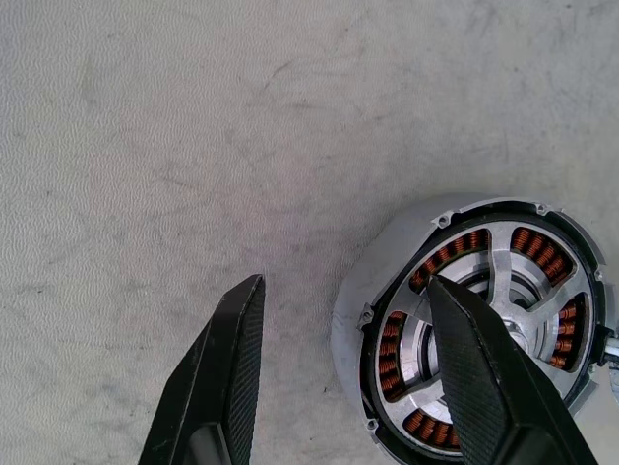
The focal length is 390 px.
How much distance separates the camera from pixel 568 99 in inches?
5.67

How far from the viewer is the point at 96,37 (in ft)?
0.336

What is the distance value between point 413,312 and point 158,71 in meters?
0.097

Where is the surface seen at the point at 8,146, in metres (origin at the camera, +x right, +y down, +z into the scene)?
(-0.080, -0.023, 0.101)

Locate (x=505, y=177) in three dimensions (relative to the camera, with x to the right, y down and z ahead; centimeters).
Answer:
(7.1, -2.0, 14.1)

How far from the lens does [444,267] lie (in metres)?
0.100

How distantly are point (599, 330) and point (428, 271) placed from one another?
0.067 m

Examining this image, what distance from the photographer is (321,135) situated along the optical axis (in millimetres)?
121

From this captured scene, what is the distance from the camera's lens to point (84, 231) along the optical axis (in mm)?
108

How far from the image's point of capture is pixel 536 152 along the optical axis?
0.470ft

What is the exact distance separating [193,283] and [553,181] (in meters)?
0.136

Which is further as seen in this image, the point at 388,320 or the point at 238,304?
the point at 388,320

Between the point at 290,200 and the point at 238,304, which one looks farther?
the point at 290,200

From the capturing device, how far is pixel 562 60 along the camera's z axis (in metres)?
0.141

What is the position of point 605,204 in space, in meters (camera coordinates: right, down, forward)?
(0.119, -0.011, 0.156)

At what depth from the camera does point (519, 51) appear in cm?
13.6

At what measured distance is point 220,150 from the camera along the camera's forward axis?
114 mm

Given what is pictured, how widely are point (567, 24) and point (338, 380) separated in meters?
0.150

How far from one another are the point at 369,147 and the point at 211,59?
0.055 m

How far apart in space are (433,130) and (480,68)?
0.028 metres
